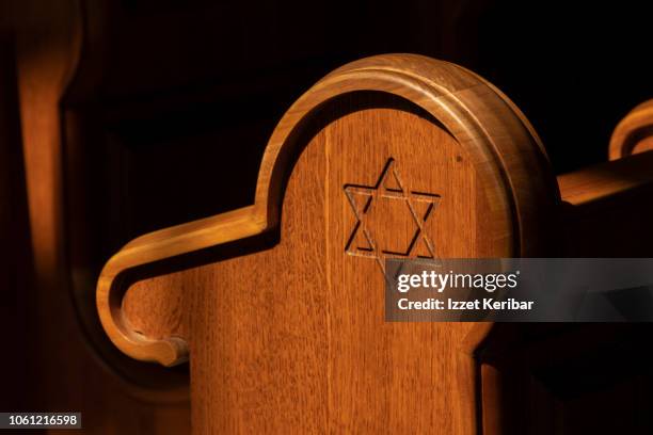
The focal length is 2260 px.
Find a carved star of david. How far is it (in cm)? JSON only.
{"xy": [389, 219], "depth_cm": 191.8}
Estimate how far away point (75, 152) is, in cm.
256.5
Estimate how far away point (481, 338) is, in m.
1.854
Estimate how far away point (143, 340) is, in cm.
214.7
